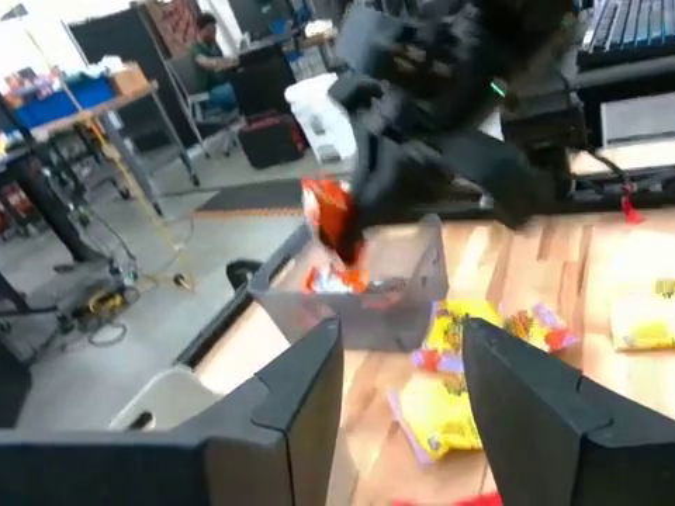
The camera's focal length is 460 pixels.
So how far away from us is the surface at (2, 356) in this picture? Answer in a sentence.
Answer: Its depth is about 2.34 metres.
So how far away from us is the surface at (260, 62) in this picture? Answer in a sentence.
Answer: Its depth is about 4.18 metres.
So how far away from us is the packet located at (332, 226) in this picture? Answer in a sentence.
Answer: Its depth is about 0.30 metres.
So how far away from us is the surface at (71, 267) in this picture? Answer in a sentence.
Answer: Its depth is about 3.50 metres.
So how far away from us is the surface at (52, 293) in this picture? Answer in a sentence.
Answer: Its depth is about 3.19 metres.
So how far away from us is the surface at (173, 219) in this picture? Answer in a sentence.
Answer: Its depth is about 3.95 metres.
